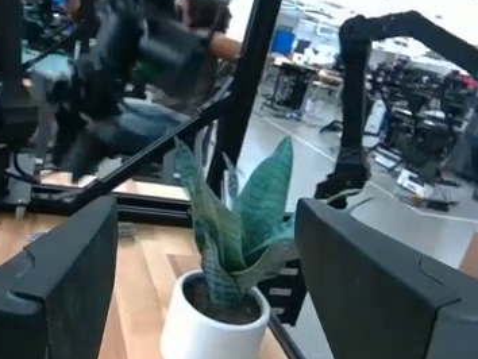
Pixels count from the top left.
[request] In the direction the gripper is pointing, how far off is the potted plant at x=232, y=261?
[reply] 24.6 cm along the approach axis.
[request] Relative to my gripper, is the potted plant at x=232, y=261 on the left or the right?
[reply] Right, judging by the image.
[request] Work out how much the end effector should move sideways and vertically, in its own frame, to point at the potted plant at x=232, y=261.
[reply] The gripper should go 3.9 cm right and 18.4 cm down.
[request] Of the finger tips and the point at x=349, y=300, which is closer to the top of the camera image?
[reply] The finger tips are closer to the top edge than the point at x=349, y=300.
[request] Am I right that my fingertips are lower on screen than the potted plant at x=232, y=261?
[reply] No.
